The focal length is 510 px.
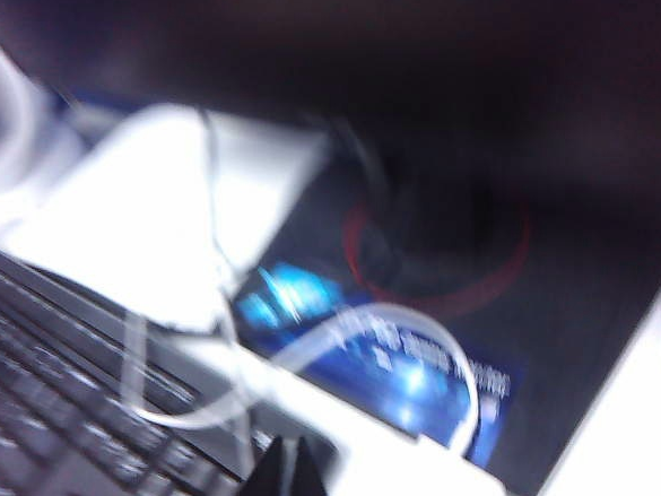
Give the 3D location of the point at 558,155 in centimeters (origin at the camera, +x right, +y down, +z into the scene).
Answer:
(8.4, -3.4, 18.9)

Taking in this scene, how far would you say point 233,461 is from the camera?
0.285 metres

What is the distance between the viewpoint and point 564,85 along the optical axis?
0.164 meters

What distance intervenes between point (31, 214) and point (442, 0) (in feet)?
1.726

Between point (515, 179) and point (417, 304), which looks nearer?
point (515, 179)

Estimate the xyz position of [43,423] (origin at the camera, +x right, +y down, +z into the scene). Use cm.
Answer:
(-19.0, 11.6, 34.5)

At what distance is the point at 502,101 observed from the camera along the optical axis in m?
0.183

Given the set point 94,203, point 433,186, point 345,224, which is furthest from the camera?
point 94,203

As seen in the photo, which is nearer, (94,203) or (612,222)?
(612,222)

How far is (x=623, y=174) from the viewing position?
18.0cm

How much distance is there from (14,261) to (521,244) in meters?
0.438

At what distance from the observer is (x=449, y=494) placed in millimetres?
261

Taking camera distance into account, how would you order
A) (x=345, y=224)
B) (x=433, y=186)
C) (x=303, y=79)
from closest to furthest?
(x=303, y=79) → (x=433, y=186) → (x=345, y=224)

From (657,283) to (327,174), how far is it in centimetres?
24.7

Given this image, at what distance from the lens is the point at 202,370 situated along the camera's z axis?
327mm

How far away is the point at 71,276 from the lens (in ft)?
1.507

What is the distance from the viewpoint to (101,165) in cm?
57.2

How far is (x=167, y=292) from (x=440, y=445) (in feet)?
0.790

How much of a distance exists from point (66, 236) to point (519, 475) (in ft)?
1.463

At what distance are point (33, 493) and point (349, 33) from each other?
1.042 feet

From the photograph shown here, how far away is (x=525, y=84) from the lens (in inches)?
6.76

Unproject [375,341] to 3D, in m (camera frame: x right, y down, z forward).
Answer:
(0.028, 0.058, 0.317)

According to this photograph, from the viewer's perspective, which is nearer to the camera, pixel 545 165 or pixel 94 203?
pixel 545 165
